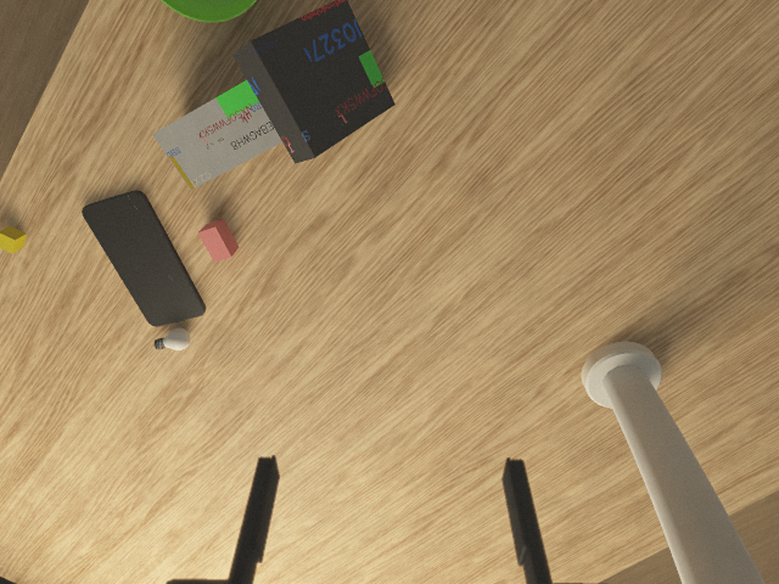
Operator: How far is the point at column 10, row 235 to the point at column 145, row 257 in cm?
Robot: About 14.6 cm
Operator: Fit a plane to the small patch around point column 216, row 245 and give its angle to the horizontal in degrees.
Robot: About 1°
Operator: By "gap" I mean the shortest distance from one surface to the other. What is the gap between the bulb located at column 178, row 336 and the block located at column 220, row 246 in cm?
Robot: About 11.6 cm
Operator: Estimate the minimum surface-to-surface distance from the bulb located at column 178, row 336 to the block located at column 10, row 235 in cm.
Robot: About 17.7 cm
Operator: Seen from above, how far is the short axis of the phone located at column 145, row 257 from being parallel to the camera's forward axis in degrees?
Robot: About 73°
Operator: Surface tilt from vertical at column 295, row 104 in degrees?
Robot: About 45°
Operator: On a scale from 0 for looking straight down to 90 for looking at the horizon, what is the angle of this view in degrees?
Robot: About 29°
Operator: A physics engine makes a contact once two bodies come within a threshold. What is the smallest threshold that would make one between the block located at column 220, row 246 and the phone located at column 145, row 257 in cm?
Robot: About 4.8 cm
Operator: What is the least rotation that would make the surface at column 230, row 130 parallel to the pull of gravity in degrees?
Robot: About 90°
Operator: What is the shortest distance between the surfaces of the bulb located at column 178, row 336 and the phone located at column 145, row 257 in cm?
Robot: About 0.7 cm
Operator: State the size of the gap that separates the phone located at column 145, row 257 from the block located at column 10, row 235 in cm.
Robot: About 8.0 cm
